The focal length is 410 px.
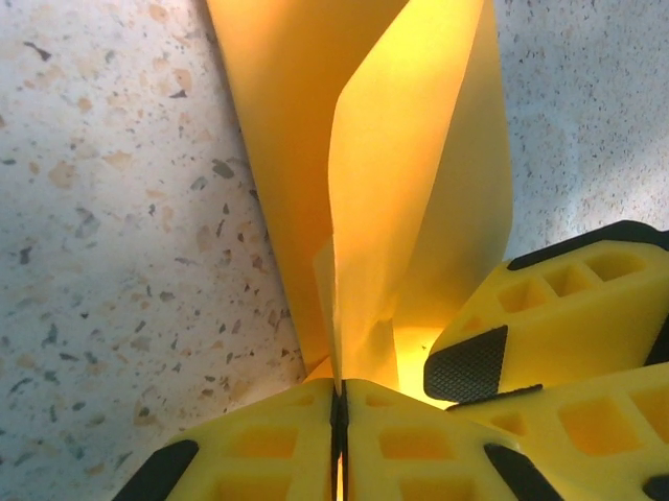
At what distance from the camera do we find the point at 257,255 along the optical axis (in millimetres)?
92

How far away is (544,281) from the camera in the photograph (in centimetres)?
10.5

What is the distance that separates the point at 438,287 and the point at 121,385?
0.093m

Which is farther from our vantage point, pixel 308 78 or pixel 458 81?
pixel 458 81

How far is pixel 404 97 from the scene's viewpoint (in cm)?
10.6

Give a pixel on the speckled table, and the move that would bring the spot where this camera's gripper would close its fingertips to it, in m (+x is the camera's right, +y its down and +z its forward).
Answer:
(125, 208), offset (-0.039, -0.042, -0.019)

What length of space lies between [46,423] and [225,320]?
1.40 inches

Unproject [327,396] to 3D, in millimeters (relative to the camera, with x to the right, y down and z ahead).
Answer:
(-1, 28, 79)

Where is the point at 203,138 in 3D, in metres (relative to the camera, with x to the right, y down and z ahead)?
(-0.026, -0.022, 0.081)

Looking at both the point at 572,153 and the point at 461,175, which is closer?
the point at 461,175

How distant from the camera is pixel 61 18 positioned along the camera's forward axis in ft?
0.211

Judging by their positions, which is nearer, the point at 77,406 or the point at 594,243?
the point at 77,406

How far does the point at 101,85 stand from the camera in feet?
0.226

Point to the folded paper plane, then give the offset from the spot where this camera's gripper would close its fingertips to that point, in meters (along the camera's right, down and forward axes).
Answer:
[407, 189], offset (0.019, -0.051, 0.020)

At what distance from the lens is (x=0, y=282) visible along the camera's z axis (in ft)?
0.209

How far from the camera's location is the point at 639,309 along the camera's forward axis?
0.307ft

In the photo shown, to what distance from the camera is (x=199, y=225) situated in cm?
8.2

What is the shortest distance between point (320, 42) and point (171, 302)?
2.52 inches

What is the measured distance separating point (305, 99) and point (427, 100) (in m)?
0.041
